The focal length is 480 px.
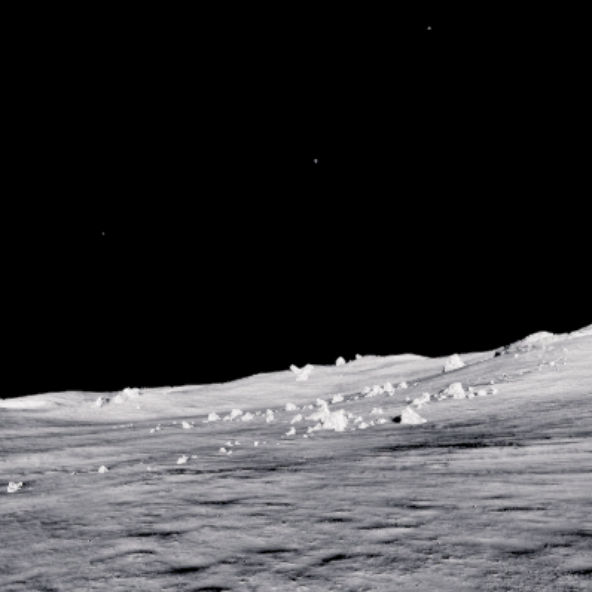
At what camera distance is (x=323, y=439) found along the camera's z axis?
29232 millimetres

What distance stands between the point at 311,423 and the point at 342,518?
32.9m

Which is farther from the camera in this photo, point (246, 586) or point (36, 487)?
point (36, 487)

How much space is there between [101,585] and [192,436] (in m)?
32.8

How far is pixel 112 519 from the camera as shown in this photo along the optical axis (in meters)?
12.4

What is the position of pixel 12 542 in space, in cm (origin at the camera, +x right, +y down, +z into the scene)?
(-732, 641, 1087)

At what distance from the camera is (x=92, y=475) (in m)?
21.5

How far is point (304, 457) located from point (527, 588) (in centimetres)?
1595

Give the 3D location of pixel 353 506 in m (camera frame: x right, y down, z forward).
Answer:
(1.44, 5.50, 11.87)

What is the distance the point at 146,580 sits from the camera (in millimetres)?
7609

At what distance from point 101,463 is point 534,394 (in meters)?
36.6

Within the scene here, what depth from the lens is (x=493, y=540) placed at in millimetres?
8640

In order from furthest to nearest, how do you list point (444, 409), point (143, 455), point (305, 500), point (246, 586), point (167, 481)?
point (444, 409), point (143, 455), point (167, 481), point (305, 500), point (246, 586)

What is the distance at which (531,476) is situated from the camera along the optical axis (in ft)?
46.1

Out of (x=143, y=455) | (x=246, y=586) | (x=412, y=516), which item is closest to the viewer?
(x=246, y=586)

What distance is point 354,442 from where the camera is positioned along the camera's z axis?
26373mm

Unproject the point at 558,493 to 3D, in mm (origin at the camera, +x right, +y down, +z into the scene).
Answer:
(6343, 4942, 11898)

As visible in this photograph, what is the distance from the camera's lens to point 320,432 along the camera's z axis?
34.6m

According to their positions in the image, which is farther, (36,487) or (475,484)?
(36,487)

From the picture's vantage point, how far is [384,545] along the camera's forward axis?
8.72 meters

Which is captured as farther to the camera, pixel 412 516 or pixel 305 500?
pixel 305 500

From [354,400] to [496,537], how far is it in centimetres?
5512

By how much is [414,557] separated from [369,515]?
3.01 m
